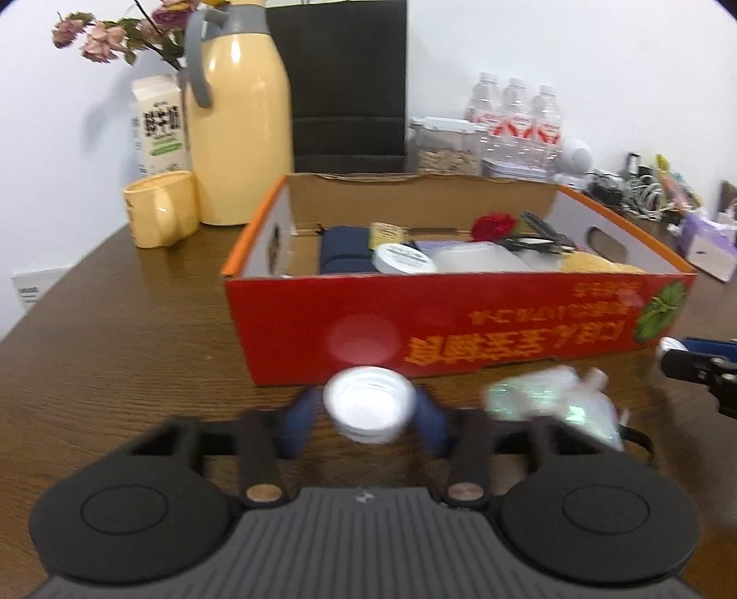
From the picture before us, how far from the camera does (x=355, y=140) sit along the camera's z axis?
48.5 cm

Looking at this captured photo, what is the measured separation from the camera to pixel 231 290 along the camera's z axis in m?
0.15

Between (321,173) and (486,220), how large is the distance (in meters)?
0.33

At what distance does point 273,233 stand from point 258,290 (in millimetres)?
120

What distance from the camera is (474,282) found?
15.4cm

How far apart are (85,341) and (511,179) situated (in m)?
0.46

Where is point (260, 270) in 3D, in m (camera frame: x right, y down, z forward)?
(-0.066, -0.023, 0.204)

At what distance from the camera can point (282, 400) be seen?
7.05 inches

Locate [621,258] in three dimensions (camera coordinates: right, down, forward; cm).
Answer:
(24.5, -4.7, 26.2)

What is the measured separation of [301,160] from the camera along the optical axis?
1.639 feet

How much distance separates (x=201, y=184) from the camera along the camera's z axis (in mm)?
379

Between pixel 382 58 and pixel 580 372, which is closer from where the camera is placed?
pixel 580 372

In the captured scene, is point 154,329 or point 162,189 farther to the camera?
point 162,189

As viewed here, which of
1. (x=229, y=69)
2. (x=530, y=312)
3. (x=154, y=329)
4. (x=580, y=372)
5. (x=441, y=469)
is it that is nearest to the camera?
(x=441, y=469)

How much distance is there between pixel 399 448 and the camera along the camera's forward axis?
0.504 feet

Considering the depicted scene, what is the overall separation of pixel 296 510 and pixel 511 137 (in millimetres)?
654

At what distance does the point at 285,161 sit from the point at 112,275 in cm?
25.8

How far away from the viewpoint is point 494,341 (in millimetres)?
180

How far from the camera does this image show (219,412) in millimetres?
170

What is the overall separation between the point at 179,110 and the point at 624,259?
0.60m

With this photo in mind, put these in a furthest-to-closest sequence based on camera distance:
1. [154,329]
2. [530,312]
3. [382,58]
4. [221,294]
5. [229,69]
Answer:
[382,58], [229,69], [221,294], [154,329], [530,312]

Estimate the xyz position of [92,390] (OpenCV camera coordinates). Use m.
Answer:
(-0.184, 0.056, 0.172)

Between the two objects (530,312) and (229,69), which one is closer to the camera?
(530,312)
